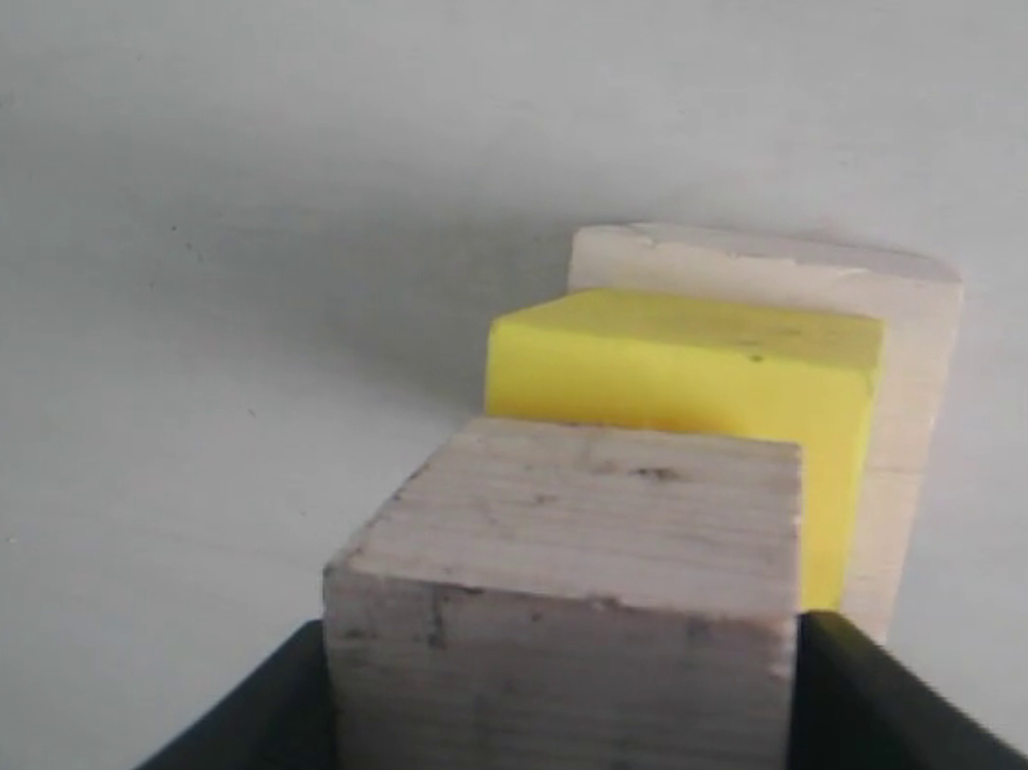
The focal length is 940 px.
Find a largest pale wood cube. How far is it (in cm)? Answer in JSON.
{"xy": [560, 615], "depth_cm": 9.0}
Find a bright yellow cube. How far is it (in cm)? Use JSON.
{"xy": [629, 360], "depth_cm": 14.7}
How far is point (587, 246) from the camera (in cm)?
20.6
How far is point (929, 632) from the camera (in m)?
0.279
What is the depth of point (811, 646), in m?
0.105
